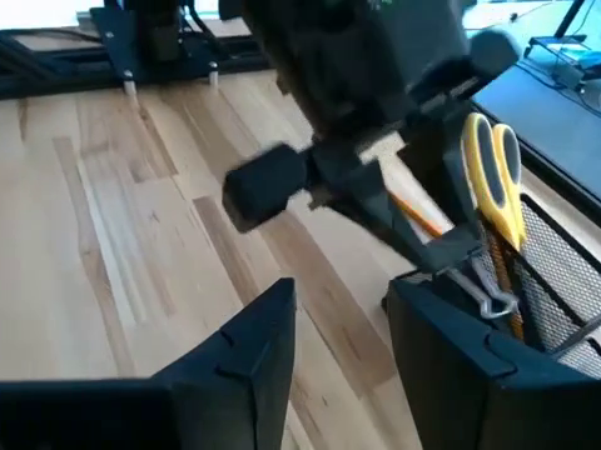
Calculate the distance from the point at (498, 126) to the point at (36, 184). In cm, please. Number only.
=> 40.1
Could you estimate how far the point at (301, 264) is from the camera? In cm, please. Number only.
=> 35.8
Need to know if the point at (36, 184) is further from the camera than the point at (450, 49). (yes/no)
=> yes
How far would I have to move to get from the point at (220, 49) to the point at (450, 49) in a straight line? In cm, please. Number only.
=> 44.6
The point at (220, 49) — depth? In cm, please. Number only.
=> 55.8
